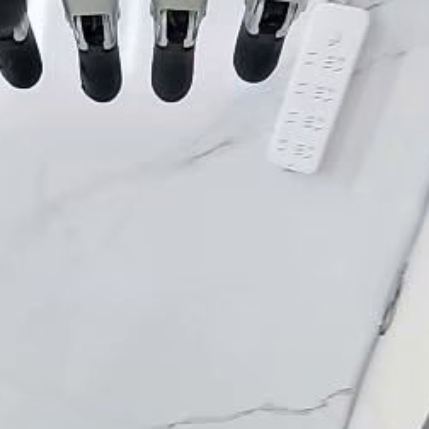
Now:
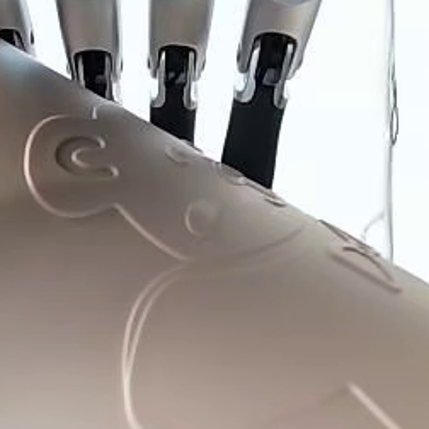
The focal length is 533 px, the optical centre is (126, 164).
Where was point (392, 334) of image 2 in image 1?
out of view
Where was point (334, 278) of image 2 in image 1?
out of view
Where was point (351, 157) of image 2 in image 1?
[337, 328]
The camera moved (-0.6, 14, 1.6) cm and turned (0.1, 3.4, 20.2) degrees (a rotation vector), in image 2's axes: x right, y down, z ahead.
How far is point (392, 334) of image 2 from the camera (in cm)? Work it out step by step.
In image 1: out of view, so can't triangulate
Estimated depth ≈ 8.8 cm
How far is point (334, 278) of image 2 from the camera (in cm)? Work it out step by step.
In image 1: out of view, so can't triangulate
Estimated depth ≈ 9.2 cm
